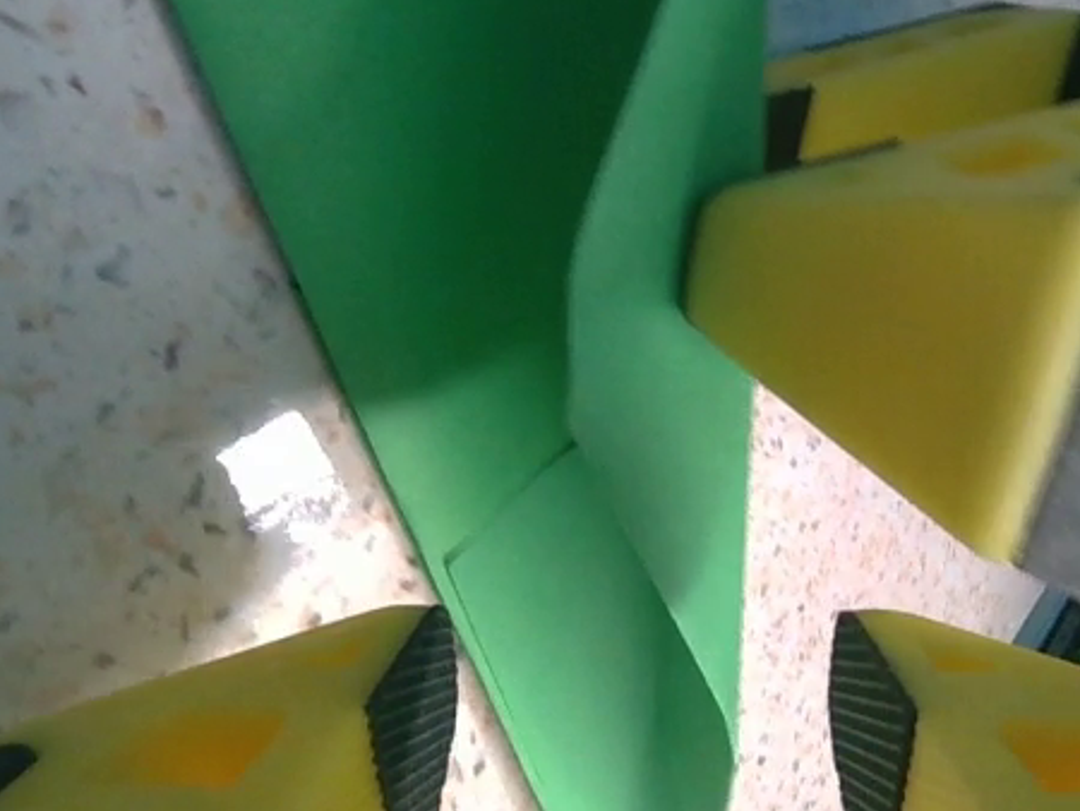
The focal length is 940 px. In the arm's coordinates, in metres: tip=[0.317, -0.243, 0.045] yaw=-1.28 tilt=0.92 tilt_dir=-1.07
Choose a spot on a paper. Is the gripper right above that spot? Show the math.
Paper: pixel (459, 49)
Where the gripper would land: (425, 541)
Offset right in the image ≈ 0.008 m
Offset up in the image ≈ 0.057 m
Image right, in the arm's axes = (cos(yaw), sin(yaw)) = (cos(-1.28), sin(-1.28)) = (0.287, -0.958)
Image up, in the arm's axes = (-sin(yaw), cos(yaw)) = (0.958, 0.287)
Move = offset right · image right + offset up · image up = 0.008 · (0.287, -0.958) + 0.057 · (0.958, 0.287) = (0.057, 0.009) m
Goal = tip + move = (0.317, -0.243) + (0.057, 0.009) = (0.374, -0.234) m
Distance to move = √(0.057² + 0.009²) = 0.058 m
Lined up (within 0.02 m)? 0.058 ≥ 0.02, so no
